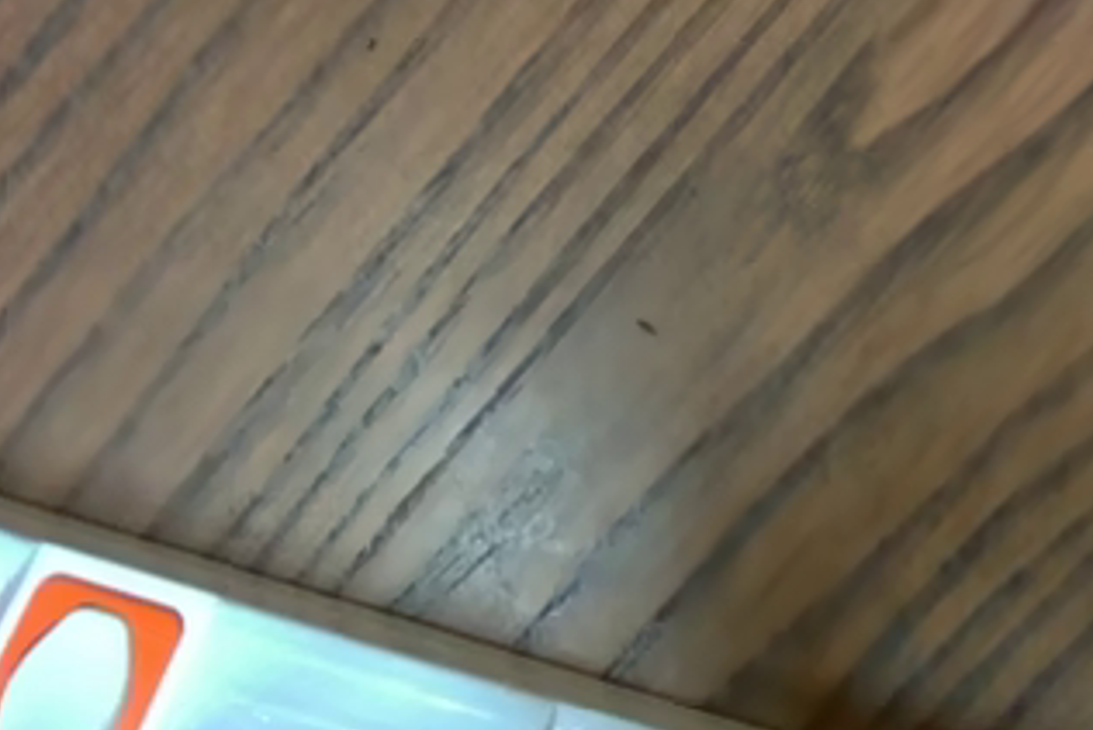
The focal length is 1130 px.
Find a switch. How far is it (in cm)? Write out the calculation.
Pixel: (63, 700)
Edge pixels: (10, 676), (112, 727)
Apparent size = √((112 - 10)² + (727 - 676)²) = 114 px
Physical size ≈ 1.1 cm
Distance from the camera = focal length × physical size / apparent size = 1130 × 1.1 / 114 = 10.9 cm
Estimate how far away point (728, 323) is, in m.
0.130
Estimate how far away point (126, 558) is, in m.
0.113
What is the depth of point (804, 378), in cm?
12.9
